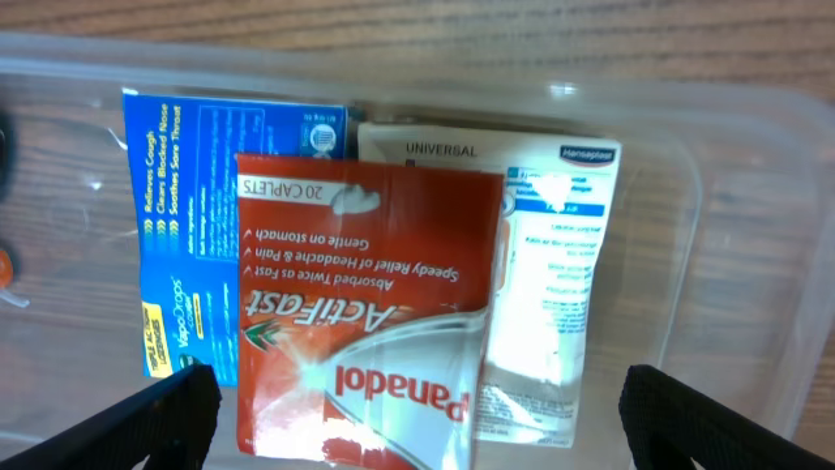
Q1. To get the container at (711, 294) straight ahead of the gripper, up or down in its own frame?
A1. down

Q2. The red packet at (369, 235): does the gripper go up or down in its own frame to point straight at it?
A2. up

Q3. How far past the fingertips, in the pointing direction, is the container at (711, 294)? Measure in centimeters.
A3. 7.9

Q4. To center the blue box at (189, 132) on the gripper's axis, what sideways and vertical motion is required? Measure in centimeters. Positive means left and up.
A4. 7.5, 4.3

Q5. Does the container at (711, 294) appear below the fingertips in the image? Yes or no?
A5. no

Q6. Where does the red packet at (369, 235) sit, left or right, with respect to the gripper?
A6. left

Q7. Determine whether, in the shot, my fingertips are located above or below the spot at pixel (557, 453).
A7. above

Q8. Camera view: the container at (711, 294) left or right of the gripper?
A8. right

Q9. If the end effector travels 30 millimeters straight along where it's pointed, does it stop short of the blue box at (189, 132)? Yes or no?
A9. yes

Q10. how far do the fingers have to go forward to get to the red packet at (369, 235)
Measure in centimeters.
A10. 2.4

